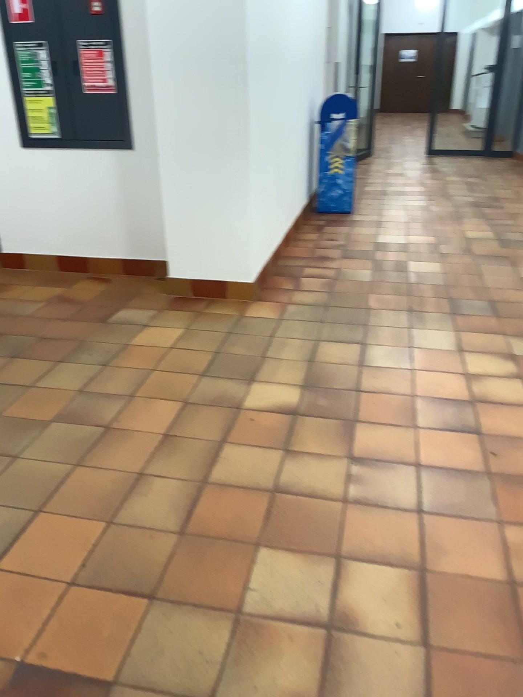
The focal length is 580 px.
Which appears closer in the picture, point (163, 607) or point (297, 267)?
point (163, 607)

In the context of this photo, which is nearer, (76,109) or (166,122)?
(166,122)

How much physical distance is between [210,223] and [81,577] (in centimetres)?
232

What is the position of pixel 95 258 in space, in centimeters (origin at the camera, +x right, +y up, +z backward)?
(-119, 59, -418)

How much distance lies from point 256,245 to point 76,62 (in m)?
1.59

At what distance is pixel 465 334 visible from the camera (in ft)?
10.4

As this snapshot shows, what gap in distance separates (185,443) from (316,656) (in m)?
1.02

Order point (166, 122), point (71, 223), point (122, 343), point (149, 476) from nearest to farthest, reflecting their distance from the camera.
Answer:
point (149, 476), point (122, 343), point (166, 122), point (71, 223)

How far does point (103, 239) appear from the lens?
4.10 m

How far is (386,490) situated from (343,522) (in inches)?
9.2

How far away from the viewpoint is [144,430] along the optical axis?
2375 millimetres

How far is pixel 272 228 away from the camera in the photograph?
161 inches

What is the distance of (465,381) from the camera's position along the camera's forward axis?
2.71 m

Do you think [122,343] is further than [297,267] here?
No

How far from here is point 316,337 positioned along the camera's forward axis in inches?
124

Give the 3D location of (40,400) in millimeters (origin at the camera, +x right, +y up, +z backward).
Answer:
(-983, -266, -2600)

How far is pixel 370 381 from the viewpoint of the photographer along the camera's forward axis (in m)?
2.72

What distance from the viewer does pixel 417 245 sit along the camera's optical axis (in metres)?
4.77

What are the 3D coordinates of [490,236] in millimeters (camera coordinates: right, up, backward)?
(1961, 888, -4953)

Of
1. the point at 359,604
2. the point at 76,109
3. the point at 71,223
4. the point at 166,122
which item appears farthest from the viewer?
the point at 71,223

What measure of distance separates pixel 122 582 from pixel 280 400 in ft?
3.70

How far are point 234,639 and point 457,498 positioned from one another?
3.01ft

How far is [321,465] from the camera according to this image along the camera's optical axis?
7.10 feet
